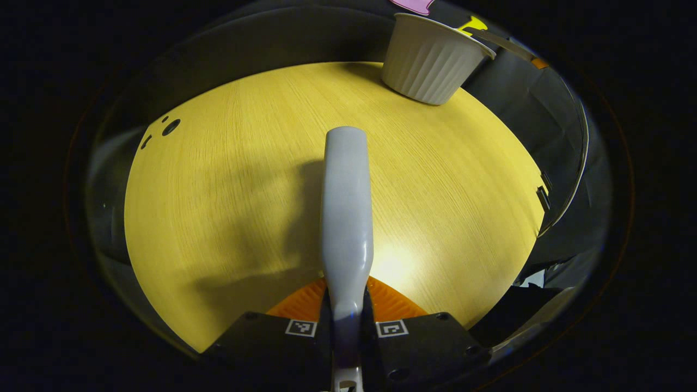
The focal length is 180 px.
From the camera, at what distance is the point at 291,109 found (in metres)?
0.244

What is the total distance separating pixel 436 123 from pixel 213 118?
1.396 feet

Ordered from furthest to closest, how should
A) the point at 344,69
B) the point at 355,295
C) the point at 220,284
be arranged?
the point at 344,69
the point at 220,284
the point at 355,295

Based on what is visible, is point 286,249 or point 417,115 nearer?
point 286,249

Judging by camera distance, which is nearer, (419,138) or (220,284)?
(220,284)

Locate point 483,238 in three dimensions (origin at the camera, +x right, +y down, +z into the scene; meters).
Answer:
(0.202, 0.065, 0.196)

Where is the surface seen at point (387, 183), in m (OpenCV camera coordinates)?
(0.050, -0.023, 0.210)

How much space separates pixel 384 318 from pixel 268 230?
15.0 centimetres

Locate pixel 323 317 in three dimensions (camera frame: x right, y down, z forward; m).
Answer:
(-0.015, 0.079, 0.080)

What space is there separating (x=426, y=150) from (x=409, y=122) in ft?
0.224

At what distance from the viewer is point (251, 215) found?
17.6cm

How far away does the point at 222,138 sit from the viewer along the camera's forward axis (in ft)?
0.677

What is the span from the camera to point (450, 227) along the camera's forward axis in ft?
0.649

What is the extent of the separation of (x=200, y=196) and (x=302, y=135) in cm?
17.5

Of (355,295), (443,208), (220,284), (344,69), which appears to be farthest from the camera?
(344,69)

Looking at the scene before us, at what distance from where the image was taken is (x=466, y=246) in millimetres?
189

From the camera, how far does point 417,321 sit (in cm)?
6.5

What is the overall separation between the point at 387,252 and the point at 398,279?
0.126 ft

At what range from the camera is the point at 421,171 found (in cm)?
22.4

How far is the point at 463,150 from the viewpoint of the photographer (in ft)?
0.826

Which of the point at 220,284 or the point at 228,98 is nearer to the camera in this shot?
the point at 220,284

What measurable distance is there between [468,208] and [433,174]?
7.8cm

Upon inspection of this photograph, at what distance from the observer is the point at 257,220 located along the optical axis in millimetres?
175
